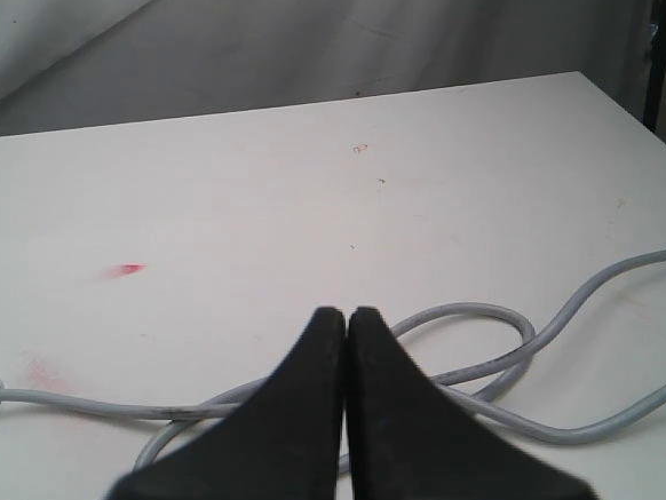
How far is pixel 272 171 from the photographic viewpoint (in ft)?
1.786

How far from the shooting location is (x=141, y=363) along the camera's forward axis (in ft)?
1.201

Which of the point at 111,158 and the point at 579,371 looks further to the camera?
the point at 111,158

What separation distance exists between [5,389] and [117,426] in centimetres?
8.6

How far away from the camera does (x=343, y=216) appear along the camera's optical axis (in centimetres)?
47.3

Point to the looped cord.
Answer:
(477,347)

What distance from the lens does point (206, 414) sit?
12.70 inches

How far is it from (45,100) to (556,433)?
2.983 ft

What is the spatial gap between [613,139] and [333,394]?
21.04 inches

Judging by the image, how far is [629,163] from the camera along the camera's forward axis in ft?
1.625

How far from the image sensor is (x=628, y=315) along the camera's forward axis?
359 mm

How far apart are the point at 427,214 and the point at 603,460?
0.227 m

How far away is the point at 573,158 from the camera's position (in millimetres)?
509

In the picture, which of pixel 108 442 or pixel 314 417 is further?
pixel 108 442

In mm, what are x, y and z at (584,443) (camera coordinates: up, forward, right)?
(-98, 296, 128)

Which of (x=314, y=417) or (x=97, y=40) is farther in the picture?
(x=97, y=40)

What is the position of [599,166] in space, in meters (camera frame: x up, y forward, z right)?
(0.074, 0.495, 0.235)

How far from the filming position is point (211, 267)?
1.433ft
